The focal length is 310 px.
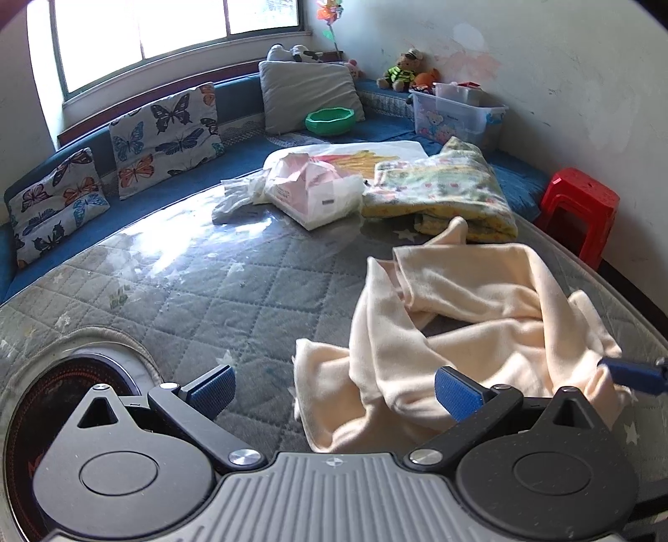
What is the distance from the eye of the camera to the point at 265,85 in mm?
1463

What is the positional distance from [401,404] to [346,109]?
1.684 meters

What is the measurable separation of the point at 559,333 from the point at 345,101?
1.825 meters

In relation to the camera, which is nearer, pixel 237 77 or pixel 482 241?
pixel 482 241

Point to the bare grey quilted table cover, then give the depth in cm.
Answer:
(200, 292), 30.1 cm

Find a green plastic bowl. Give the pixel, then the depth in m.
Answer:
[330,121], 1.355 m

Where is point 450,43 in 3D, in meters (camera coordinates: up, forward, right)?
(1.347, 1.174, 0.614)

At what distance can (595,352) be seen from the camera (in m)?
0.173

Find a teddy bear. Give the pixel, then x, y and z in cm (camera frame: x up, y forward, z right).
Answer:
[403,69], at (132.4, 144.7, 39.5)

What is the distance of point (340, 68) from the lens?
1.611 meters

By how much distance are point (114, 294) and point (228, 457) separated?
34.6 centimetres

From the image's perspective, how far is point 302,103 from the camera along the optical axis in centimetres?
152.5

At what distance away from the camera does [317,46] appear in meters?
1.989

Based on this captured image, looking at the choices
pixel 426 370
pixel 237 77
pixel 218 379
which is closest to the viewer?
pixel 218 379

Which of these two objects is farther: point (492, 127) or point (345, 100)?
point (345, 100)

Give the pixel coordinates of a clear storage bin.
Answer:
(455, 112)

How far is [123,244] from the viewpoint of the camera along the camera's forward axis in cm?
37.7

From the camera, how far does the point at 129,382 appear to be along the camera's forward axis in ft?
0.752

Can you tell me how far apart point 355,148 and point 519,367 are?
0.500m

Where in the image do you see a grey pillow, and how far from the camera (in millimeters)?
(304, 91), 1517 millimeters

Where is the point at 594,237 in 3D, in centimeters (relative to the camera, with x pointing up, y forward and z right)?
(21.0, 84.1, 96.3)

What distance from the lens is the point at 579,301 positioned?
0.227 m

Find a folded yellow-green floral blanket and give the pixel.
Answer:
(442, 191)
